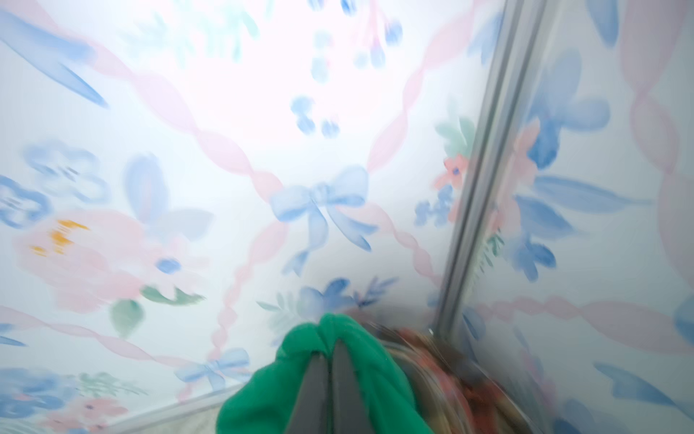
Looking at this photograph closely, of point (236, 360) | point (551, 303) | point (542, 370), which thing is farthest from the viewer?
point (236, 360)

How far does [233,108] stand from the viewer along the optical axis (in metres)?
0.273

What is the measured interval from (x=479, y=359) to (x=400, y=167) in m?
0.392

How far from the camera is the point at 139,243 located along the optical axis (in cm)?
33.2

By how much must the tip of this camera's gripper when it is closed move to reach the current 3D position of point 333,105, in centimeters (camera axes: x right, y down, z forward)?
(0.4, -17.5, 19.8)

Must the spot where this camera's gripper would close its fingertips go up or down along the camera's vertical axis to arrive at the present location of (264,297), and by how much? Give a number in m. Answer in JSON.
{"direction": "down", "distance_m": 0.084}

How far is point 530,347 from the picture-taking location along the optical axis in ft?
1.161

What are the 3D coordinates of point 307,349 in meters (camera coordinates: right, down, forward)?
(-0.009, 0.047, 0.092)

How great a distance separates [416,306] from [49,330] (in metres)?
0.644

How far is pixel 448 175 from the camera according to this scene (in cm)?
38.0

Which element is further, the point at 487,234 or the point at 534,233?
the point at 487,234

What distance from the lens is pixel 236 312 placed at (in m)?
0.434

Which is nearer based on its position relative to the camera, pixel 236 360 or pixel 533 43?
pixel 533 43

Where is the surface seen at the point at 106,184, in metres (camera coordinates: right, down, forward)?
(-0.263, -0.035, 0.286)

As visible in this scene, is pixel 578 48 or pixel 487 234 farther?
pixel 487 234

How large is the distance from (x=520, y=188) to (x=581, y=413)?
26.7 centimetres

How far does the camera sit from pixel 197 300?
40.2 centimetres

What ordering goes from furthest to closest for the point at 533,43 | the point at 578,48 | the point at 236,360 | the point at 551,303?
1. the point at 236,360
2. the point at 551,303
3. the point at 533,43
4. the point at 578,48

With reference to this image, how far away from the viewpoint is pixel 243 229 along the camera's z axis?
1.162ft

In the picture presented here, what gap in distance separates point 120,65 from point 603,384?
23.50 inches

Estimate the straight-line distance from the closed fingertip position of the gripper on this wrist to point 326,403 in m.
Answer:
0.024

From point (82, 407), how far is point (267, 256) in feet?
1.557

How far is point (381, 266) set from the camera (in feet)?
1.489

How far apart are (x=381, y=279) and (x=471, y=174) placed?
0.234 meters

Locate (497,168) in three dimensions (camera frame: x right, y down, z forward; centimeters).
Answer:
(24.2, -6.5, 35.0)

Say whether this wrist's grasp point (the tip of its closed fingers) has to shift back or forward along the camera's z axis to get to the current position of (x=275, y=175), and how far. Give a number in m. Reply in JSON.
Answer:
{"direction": "forward", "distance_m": 0.229}

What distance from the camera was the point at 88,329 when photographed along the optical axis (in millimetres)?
383
